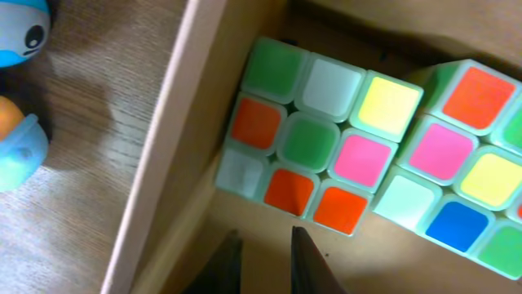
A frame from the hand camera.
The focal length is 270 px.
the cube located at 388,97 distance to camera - 84 mm
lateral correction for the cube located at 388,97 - right: 41 mm
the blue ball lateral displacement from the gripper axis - left: 115 mm
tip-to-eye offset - left: 118 mm, then up: 66 mm, then forward: 77 mm
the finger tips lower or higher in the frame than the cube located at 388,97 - lower
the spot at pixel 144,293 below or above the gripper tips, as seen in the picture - below
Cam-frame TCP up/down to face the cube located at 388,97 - up
